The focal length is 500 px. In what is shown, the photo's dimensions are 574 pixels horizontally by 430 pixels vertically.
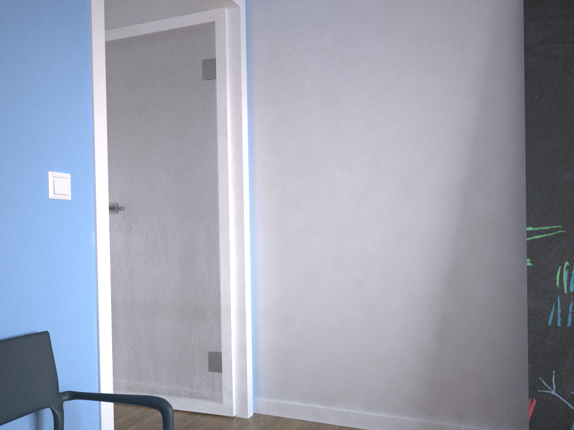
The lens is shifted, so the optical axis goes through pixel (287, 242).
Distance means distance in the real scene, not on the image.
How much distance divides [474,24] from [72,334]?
1991 millimetres

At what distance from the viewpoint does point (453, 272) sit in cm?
218

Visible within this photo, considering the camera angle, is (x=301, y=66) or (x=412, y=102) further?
(x=301, y=66)

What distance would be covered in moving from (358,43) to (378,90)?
0.82 feet

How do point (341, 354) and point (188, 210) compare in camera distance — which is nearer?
point (341, 354)

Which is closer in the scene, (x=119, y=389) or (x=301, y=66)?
(x=301, y=66)

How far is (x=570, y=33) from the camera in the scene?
192 cm

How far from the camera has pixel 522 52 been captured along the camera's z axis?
6.71 ft

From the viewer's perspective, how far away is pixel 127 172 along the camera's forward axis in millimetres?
2722

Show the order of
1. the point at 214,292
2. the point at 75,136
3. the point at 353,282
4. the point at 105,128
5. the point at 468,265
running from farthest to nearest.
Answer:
the point at 214,292, the point at 353,282, the point at 468,265, the point at 105,128, the point at 75,136

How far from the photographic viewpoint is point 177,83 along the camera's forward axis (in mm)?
2601

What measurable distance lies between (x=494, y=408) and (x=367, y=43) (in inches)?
67.9

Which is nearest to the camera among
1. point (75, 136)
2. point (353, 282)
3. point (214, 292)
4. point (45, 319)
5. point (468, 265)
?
point (45, 319)

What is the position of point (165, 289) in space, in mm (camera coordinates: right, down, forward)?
(-649, 251, 2652)

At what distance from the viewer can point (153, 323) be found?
2.69m

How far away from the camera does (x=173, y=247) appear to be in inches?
104

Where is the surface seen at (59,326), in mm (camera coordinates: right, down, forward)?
(-680, 250, 1480)

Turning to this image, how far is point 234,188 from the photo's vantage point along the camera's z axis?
8.26 ft

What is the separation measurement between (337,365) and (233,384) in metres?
0.54

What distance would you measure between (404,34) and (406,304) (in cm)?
122

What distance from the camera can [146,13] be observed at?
2.83 meters

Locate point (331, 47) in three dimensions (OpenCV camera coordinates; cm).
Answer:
(21, -94, 239)

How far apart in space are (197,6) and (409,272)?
5.96 ft
